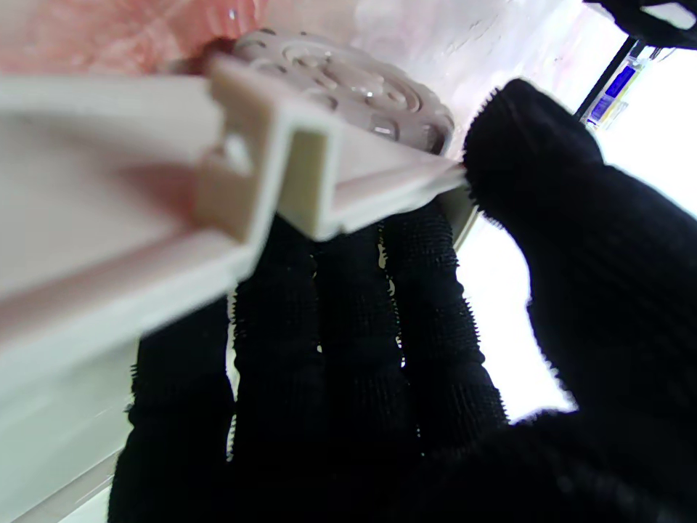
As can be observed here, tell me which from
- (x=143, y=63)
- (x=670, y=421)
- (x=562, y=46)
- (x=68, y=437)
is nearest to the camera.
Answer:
(x=670, y=421)

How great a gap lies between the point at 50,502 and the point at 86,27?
0.646 ft

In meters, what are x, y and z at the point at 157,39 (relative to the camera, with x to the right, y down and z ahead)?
(-0.041, -0.048, 0.085)

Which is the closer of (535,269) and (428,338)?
(535,269)

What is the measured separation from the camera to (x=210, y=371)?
0.301 feet

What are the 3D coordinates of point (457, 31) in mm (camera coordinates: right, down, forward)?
(51, -108, 185)

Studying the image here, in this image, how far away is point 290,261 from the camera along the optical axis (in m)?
0.098

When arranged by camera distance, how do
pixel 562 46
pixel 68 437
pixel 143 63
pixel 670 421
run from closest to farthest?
1. pixel 670 421
2. pixel 143 63
3. pixel 68 437
4. pixel 562 46

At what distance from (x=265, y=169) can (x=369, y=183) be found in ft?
0.075

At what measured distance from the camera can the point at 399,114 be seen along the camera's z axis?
0.333 feet

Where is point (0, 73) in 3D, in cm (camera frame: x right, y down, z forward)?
(-6.0, -3.2, 6.8)

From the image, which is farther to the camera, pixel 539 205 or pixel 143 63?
pixel 143 63

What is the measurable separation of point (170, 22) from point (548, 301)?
0.093m

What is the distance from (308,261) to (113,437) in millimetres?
149

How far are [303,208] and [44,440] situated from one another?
149 mm

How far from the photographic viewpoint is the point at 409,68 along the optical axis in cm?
17.3

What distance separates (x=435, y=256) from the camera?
108mm

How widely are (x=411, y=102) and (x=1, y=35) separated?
0.086 meters

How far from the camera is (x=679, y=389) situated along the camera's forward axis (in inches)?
1.83

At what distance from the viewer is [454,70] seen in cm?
21.0

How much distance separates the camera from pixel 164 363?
8.9 centimetres

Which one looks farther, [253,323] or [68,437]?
[68,437]

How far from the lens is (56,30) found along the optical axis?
71 millimetres
